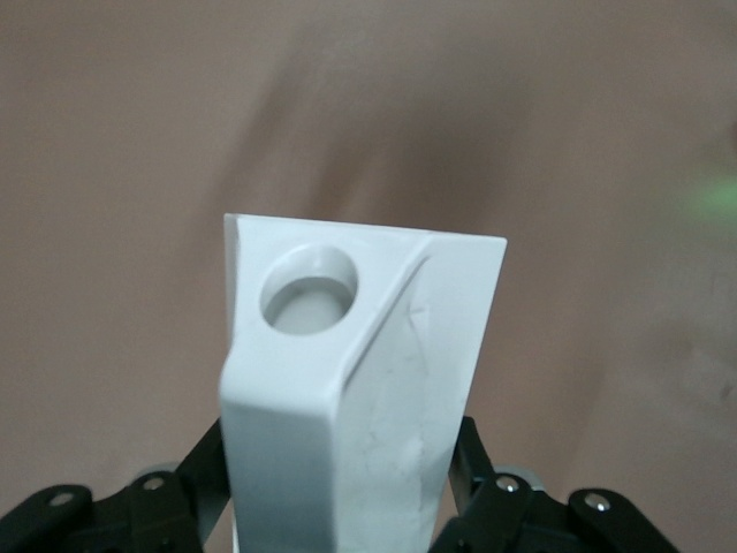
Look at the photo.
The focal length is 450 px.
Q: What's the depth of the surface at [380, 454] in this frame, in cm?
A: Roughly 15.0 cm from the viewpoint.
Q: Does the surface at [623, 305] sit beyond the 36 cm mark from the camera? Write 1 for yes and 0 for no.
A: 1
Q: distance from camera to the surface at [227, 241], in cm?
A: I'd say 48.0 cm.
Q: If I drew a straight line from the surface at [380, 454] to the surface at [623, 305], how long would it be, in cm?
A: That's roughly 54.3 cm.
Q: I'm wondering how far the surface at [120, 239] is from the surface at [580, 282]. Give it in cm.
A: Somewhere around 54.3 cm.
